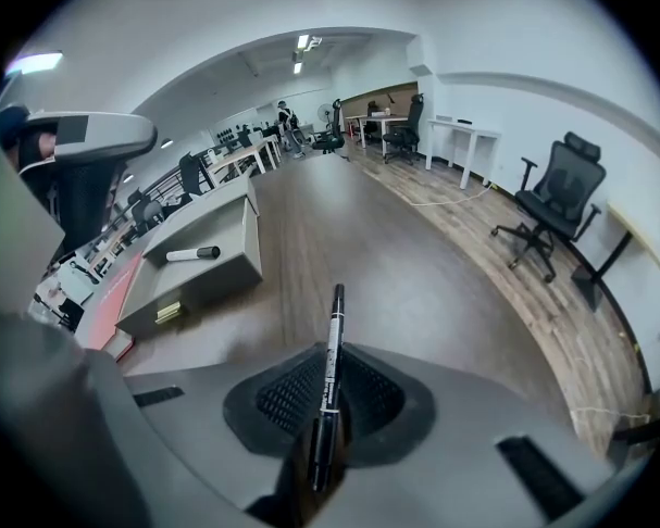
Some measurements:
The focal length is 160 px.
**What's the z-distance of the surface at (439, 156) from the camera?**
approximately 2.133 m

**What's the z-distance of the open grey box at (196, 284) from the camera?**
approximately 0.145 m

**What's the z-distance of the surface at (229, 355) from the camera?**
approximately 0.126 m

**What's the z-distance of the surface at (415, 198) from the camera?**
approximately 1.542 m

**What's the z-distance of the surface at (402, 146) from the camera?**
approximately 2.197 m

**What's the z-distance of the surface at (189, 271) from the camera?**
approximately 0.208 m

